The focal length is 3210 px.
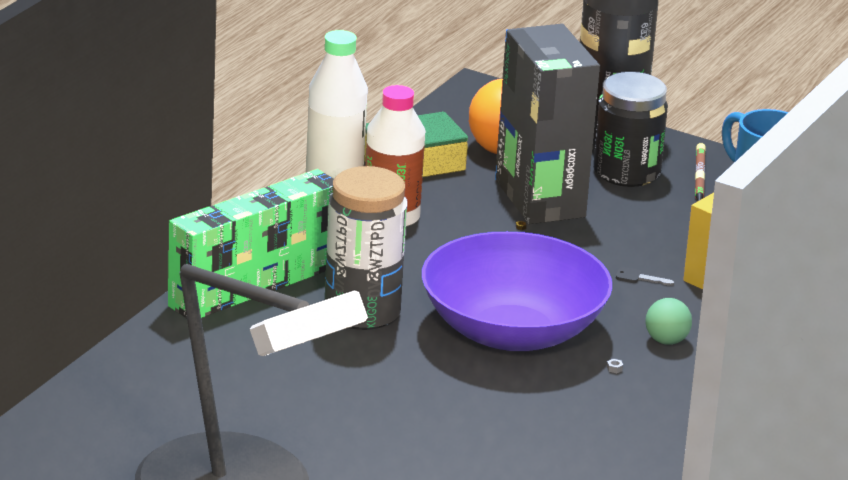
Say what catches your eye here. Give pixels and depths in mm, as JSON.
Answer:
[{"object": "pen", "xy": [700, 171], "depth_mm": 3234}, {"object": "ball", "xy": [668, 321], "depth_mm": 2924}]

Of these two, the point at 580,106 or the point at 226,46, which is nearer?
the point at 580,106

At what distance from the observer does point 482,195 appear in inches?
125.35

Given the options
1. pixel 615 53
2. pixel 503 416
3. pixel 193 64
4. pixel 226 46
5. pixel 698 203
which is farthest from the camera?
pixel 226 46

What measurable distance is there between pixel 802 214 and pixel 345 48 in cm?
89.8

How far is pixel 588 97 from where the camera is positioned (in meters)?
3.088

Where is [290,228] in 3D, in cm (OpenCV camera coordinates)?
(-12.4, -1.1, 297.7)

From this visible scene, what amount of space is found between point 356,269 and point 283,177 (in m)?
1.850

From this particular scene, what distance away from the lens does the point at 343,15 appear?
5.249m

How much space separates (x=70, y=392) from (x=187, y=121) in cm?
82.2

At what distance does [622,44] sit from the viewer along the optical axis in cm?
323.1

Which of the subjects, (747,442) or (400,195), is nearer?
(747,442)

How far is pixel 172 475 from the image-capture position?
8.807ft

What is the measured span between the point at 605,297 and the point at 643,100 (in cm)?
32.1

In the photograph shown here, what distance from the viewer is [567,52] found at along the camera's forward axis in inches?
121.77

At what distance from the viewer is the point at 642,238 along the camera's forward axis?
3.125m

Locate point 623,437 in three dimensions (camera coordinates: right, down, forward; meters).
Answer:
(0.175, 0.173, 2.808)

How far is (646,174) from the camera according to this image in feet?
10.525
